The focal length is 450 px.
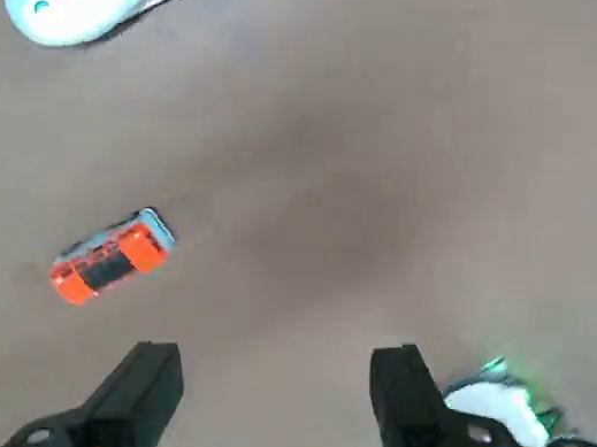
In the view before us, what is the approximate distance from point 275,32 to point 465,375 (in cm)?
54.8

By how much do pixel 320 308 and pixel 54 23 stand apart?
0.411 m

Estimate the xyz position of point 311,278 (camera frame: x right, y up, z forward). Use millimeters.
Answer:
(16, -68, 550)

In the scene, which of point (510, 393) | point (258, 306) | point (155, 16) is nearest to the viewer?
point (155, 16)

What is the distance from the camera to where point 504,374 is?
67.7 cm

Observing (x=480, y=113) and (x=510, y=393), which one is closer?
(x=480, y=113)

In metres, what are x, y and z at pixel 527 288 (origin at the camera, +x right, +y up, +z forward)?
(0.320, -0.091, 0.614)

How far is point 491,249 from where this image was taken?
0.576 metres

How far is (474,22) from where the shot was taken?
45.3 centimetres

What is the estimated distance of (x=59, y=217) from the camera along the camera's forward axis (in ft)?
1.543

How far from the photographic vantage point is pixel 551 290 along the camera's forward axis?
0.623 meters

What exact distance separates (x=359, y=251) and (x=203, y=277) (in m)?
0.189

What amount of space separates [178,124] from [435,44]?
0.279 meters

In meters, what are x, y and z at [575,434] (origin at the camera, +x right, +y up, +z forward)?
(0.484, -0.370, 0.769)

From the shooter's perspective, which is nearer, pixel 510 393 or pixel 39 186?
pixel 39 186

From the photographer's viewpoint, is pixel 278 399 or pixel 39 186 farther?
pixel 278 399

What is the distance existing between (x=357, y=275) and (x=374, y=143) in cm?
16.9

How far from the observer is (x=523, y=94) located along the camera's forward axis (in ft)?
1.621

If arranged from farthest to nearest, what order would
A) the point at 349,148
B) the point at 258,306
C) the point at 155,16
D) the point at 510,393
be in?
the point at 510,393 > the point at 258,306 > the point at 349,148 > the point at 155,16

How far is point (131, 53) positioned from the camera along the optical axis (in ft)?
1.369

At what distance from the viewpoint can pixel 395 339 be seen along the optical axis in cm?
61.1

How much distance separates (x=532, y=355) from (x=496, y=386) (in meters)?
0.074

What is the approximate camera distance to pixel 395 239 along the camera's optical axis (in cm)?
54.5
